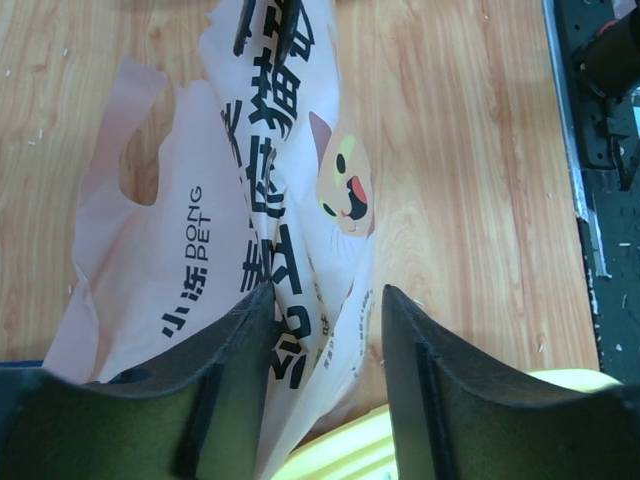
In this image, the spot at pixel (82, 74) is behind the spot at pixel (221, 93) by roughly sixteen centimetres.
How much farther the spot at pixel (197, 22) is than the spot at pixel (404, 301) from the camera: twenty-one centimetres.
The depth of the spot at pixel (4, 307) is twenty-seven centimetres.
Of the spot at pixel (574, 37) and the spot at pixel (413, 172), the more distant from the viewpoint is the spot at pixel (574, 37).
